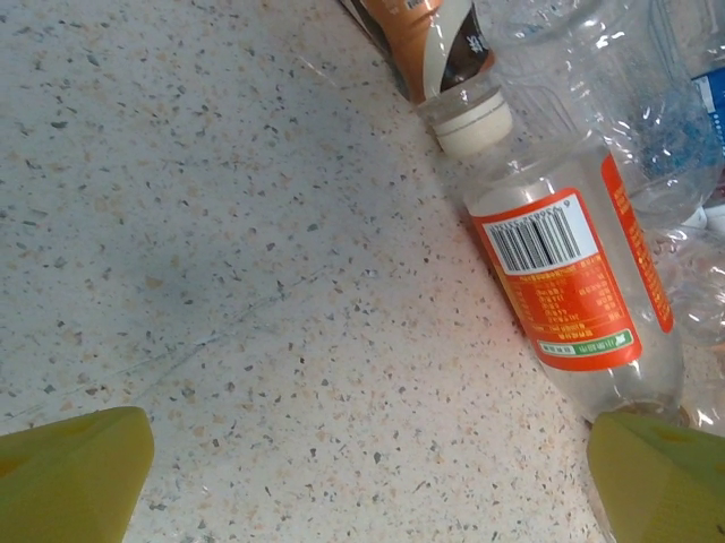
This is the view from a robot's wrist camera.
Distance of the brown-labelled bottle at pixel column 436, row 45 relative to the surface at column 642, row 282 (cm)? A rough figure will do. About 12 centimeters.
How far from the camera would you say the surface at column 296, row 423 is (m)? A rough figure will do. About 0.17 meters.
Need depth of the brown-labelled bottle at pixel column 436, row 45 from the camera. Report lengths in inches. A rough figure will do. About 7 inches.
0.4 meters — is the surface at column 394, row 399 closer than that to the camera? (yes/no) Yes.
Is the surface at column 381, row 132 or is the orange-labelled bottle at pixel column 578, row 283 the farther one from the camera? The surface at column 381, row 132.
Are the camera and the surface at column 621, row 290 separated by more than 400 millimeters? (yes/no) No.
